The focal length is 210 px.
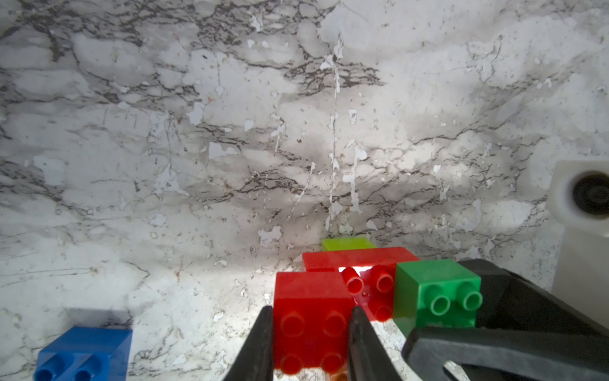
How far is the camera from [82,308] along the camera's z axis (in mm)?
124

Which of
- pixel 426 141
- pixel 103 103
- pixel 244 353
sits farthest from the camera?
pixel 426 141

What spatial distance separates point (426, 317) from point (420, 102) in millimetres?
132

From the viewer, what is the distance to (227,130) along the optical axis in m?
0.13

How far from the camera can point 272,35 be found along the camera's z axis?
135 mm

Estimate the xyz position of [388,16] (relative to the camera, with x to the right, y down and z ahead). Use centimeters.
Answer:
(5.6, -11.6, 14.8)

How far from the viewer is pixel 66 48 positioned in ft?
0.38

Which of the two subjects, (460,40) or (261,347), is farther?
(460,40)

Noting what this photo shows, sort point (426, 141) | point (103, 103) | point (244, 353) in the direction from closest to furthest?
point (244, 353), point (103, 103), point (426, 141)

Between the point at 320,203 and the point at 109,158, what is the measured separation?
0.420 ft

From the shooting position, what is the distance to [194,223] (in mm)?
132

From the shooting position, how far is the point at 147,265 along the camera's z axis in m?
0.13

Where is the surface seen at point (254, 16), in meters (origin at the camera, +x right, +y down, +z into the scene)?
(-0.033, -0.104, 0.132)

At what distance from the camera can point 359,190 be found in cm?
15.0

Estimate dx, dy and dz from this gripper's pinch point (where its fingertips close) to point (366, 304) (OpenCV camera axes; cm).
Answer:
(3.2, 0.4, 1.8)

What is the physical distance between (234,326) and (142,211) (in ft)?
0.29

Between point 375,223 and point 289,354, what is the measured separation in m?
0.10

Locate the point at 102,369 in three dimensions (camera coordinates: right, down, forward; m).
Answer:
(-0.107, 0.086, 0.112)

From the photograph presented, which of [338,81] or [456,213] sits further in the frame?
[456,213]

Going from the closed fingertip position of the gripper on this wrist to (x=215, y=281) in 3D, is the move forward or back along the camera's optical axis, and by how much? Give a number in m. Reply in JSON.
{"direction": "forward", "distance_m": 0.041}

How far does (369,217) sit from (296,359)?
0.10m

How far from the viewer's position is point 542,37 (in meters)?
0.17

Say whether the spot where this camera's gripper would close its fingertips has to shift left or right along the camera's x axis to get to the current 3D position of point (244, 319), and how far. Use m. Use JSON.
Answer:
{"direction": "left", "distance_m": 0.042}

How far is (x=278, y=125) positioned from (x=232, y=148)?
0.03 meters

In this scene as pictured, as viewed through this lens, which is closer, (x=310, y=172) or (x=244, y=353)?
(x=244, y=353)

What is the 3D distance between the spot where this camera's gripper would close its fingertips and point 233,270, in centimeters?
6.4

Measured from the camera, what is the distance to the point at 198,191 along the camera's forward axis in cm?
13.2
